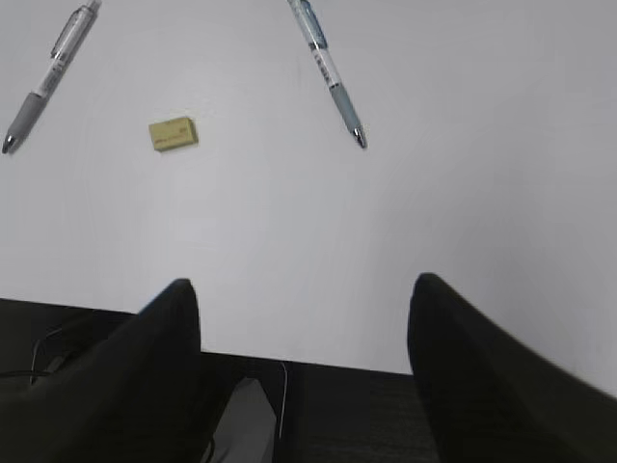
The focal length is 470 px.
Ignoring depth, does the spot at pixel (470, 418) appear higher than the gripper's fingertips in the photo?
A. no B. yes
A

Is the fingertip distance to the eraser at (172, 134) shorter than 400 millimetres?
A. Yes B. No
A

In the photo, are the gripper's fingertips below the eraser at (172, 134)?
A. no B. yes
B

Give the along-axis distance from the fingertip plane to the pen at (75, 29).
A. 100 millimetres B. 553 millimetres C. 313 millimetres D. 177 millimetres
C

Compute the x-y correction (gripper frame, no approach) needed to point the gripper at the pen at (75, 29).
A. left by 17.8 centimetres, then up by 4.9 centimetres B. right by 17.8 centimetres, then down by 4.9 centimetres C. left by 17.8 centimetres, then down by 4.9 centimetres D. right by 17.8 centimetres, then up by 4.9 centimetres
A

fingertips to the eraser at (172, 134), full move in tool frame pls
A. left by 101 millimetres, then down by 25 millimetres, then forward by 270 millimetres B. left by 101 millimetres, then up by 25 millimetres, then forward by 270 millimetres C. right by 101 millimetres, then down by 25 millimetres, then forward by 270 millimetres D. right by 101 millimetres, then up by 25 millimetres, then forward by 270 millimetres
A

